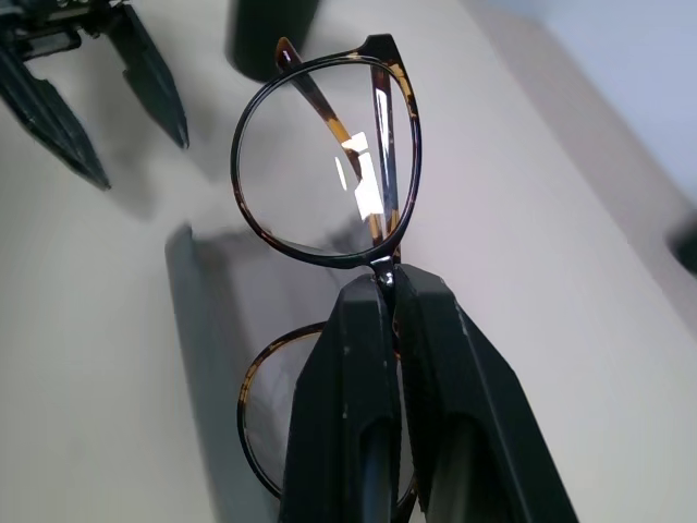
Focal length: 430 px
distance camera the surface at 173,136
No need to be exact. 24 centimeters
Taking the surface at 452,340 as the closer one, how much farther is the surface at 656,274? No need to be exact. 37 centimeters
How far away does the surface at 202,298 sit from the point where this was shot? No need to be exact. 22 centimeters
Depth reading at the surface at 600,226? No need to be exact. 44 centimeters
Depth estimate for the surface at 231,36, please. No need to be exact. 31 centimeters
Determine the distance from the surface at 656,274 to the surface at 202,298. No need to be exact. 45 centimeters
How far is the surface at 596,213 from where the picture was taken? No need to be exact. 45 centimeters
